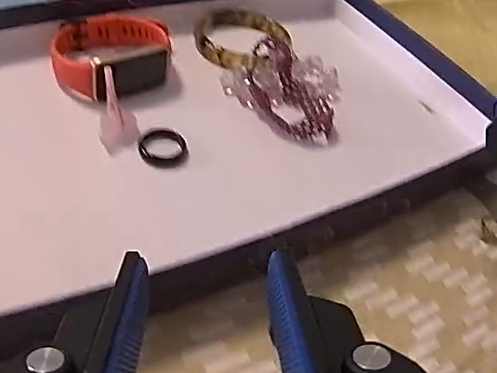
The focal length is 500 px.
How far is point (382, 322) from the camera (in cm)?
17.8
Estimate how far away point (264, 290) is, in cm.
18.4
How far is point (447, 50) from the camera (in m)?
0.36
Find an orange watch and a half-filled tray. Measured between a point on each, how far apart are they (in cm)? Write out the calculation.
Orange watch: at (141, 67), depth ≈ 25.2 cm
Half-filled tray: at (19, 214), depth ≈ 19.3 cm
Offset in the image plane ≈ 8.0 cm
Depth offset = 25.2 - 19.3 = 5.9 cm
Total distance = sqrt(offset in the image plane^2 + depth offset^2) = sqrt(8.0^2 + 5.9^2) = 9.9 cm
